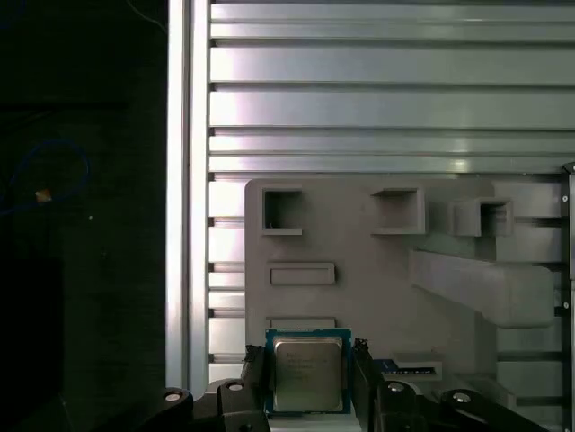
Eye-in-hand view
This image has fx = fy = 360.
I'd like the distance from the camera to the cpu @ x=307, y=371. approx. 14.5cm
What depth does the camera see point x=137, y=219 at? approx. 115.9cm
Can you tell how far the grey holder block @ x=377, y=288 is from the camera? approx. 30.6cm
Which one's nearer, point x=413, y=117 or point x=150, y=386? point x=413, y=117
Depth to point x=251, y=364, please. approx. 12.9cm
Seen from the camera, which is farther off, point x=472, y=370 or point x=138, y=348? point x=138, y=348
What distance is point x=260, y=59 from the camera at? approx. 31.5cm
